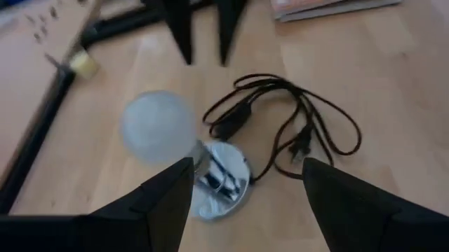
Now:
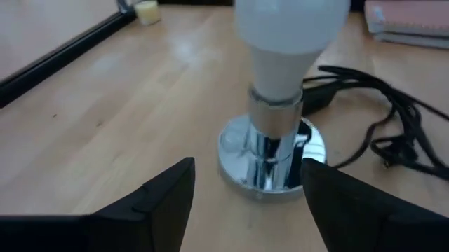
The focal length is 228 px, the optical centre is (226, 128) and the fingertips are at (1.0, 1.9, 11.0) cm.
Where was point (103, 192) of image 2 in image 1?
out of view
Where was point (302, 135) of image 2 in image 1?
[229, 161]
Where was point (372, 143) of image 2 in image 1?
[288, 143]
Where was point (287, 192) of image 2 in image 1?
[230, 210]
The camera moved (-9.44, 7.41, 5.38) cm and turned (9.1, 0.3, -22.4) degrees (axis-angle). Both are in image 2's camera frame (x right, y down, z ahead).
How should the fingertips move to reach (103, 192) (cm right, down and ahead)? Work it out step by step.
In image 1: out of view, so can't triangulate
Depth by eye ≈ 20.7 cm
Right of the camera ≈ -11.3 cm
Down from the camera ≈ 6.0 cm
From the fingertips = (right, down, depth) − fingertips = (-11.3, 6.0, 20.7) − (1.0, 1.9, 11.0) = (-12.3, 4.1, 9.7) cm
Would the fingertips close on that exact spot? no
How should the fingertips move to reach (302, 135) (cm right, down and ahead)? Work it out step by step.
In image 1: (229, 161)
Lens distortion: small
Corrected for the turn = (229, 161) rotated by (-9.1, -0.3, 22.4) degrees = (207, 197)
Disparity in x = 207 − 302 = -95 px
Pixels from centre = 207 − 226 = -19 px
Depth = (focal length × move right − pixels from centre × move ahead) ÷ disparity = (228 × (-9.44) − (-19) × 5.38) ÷ (-95) = (-2152.32 − (-102.22)) ÷ (-95) = -2050.1 ÷ (-95) = 21.6 cm
Right of the camera = (x − centre x) × depth ÷ focal length = (302 − 226) × 21.6 ÷ 228 = 7.2 cm
Down from the camera = (y − centre y) × depth ÷ focal length = (135 − 128) × 21.6 ÷ 228 = 0.7 cm
From the fingertips = (right, down, depth) − fingertips = (7.2, 0.7, 21.6) − (1.0, 1.9, 11.0) = (6.2, -1.2, 10.6) cm
Would the fingertips close on that exact spot? no
